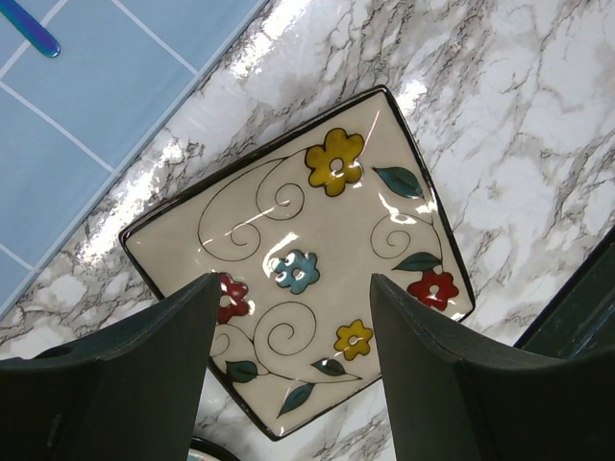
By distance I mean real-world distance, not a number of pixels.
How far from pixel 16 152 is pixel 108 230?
6.9 cm

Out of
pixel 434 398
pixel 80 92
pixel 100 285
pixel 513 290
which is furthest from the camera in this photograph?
pixel 513 290

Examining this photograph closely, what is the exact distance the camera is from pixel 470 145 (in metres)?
0.31

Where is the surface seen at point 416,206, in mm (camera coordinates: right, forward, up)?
(83, 292, 23)

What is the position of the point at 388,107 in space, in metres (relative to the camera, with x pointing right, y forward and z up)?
(0.056, 0.266, 0.091)

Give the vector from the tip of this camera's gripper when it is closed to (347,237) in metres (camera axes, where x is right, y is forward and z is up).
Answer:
(0.035, 0.142, 0.017)

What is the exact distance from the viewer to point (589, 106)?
0.34m

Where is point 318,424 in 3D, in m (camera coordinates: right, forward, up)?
(0.008, 0.339, -0.172)

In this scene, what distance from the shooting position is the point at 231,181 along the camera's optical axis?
0.815ft

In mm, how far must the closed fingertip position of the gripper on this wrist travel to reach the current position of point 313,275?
143

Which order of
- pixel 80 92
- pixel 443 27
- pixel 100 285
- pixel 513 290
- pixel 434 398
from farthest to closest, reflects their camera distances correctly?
1. pixel 513 290
2. pixel 443 27
3. pixel 100 285
4. pixel 80 92
5. pixel 434 398

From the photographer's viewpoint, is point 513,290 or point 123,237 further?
point 513,290

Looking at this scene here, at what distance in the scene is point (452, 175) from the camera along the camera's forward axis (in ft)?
1.04

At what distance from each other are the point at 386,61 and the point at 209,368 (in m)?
0.26

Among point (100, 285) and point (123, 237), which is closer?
point (123, 237)

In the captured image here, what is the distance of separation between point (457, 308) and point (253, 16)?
27.8 centimetres

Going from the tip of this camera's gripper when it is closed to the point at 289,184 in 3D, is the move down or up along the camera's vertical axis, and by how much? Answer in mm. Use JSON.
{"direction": "up", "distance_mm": 54}

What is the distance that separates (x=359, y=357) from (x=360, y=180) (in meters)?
0.15

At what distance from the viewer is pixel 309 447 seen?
0.34m

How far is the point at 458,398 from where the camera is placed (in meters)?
0.06

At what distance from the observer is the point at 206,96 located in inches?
9.92

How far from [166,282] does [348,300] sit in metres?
0.14

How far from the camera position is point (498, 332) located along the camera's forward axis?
37.1 cm

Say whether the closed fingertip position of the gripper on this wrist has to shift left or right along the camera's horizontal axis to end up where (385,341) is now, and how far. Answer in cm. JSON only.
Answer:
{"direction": "right", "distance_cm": 3.1}

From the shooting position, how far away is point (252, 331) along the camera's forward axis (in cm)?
28.8

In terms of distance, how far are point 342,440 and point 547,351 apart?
237mm

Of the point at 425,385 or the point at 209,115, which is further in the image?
the point at 209,115
